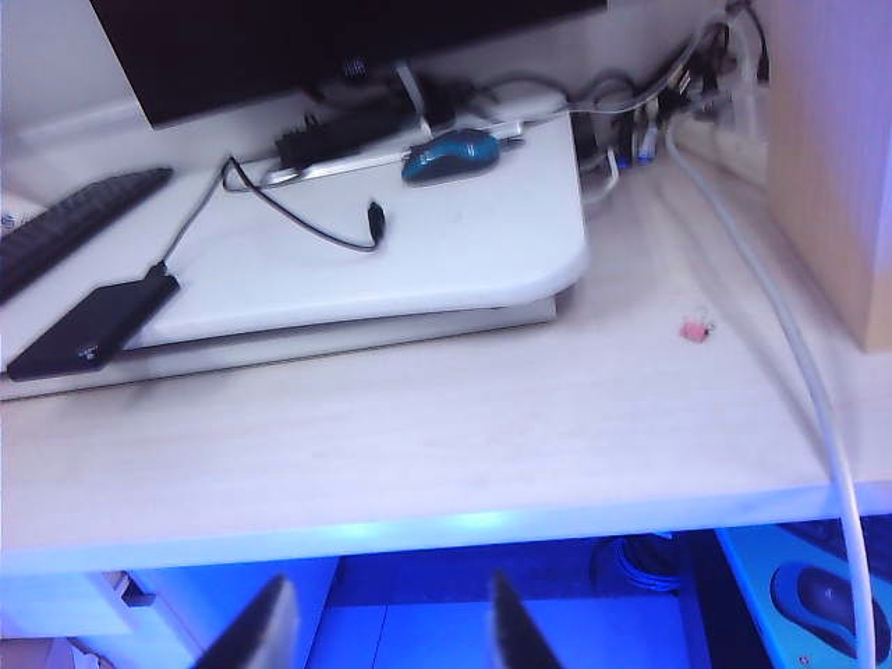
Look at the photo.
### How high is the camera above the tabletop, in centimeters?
25.6

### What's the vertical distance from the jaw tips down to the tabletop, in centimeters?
17.7

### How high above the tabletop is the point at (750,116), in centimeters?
5.5

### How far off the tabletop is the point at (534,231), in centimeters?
5.9

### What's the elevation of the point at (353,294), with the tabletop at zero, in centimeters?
5.9

